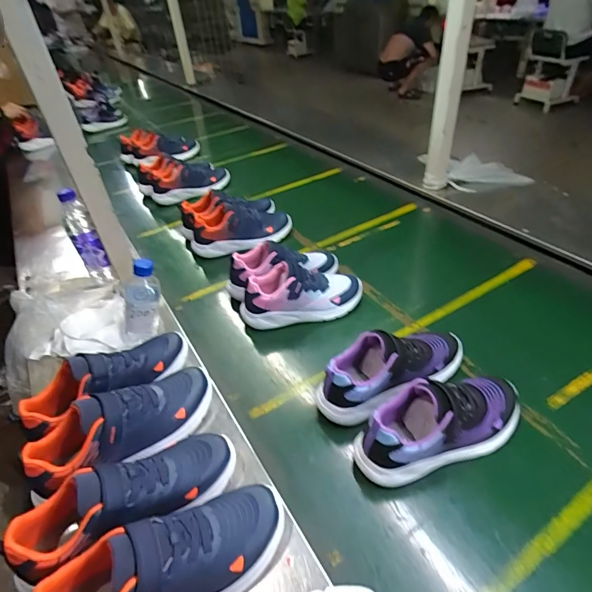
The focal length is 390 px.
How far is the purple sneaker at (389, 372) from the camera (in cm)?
61.1
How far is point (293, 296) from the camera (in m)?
0.728
